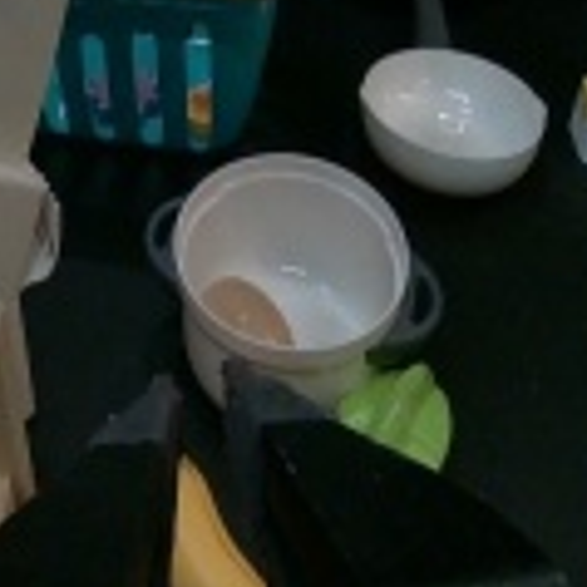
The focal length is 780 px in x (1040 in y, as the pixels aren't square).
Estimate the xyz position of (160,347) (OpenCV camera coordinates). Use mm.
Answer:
(-72, 22, 412)

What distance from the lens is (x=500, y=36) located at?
64.0 centimetres

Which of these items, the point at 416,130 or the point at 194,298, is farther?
the point at 416,130

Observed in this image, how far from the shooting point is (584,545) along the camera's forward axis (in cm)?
36.9

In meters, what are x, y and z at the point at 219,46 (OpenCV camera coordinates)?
(-0.044, -0.109, 0.453)

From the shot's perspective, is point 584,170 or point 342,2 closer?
point 584,170

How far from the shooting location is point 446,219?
19.54 inches

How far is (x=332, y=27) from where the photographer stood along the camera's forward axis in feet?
2.066

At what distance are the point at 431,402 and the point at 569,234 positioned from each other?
6.92 inches

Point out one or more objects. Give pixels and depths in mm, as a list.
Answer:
- white pot (288, 278): 437 mm

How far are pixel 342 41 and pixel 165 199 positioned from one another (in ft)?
0.670

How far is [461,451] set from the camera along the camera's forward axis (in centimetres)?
39.2

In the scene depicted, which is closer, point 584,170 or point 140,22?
point 140,22

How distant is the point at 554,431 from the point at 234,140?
0.796 ft

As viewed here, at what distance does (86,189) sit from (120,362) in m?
0.120

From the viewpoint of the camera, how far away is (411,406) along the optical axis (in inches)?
14.38

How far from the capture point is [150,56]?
0.457 metres

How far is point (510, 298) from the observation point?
0.459 metres
